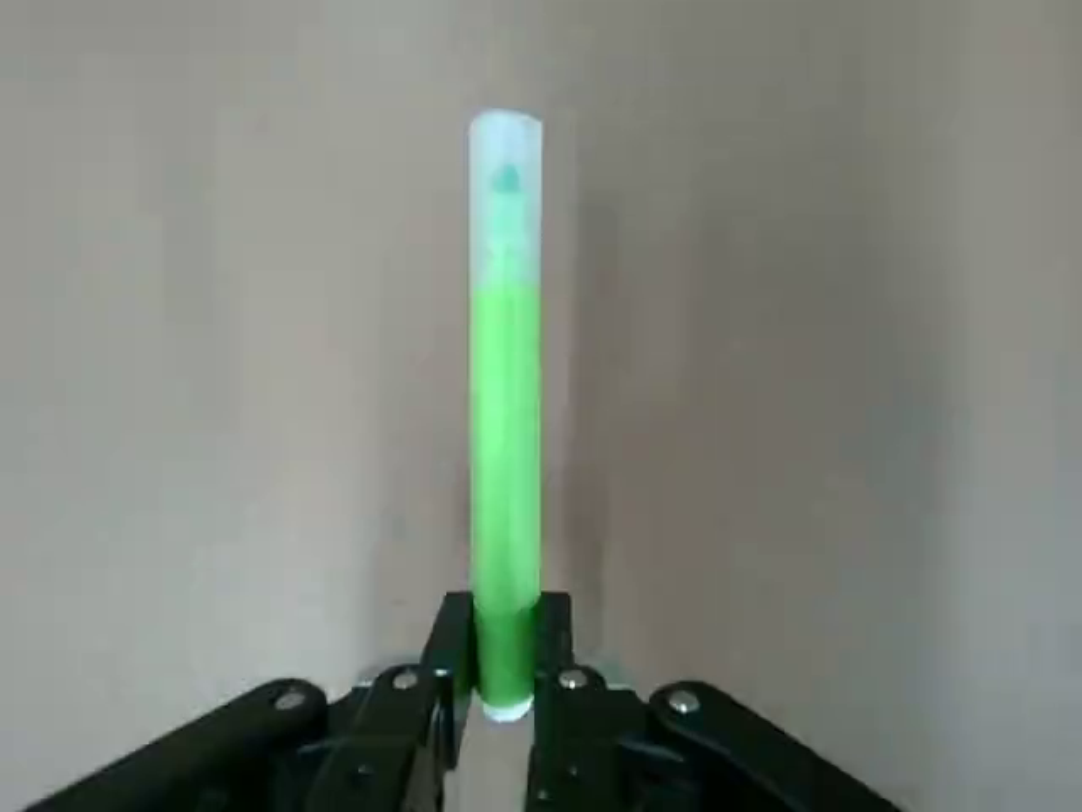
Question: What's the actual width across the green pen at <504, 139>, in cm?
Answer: Best guess: 1.5 centimetres.

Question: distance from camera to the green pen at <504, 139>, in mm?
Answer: Roughly 135 millimetres.

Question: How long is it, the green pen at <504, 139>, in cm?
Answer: 13.0 centimetres or so.

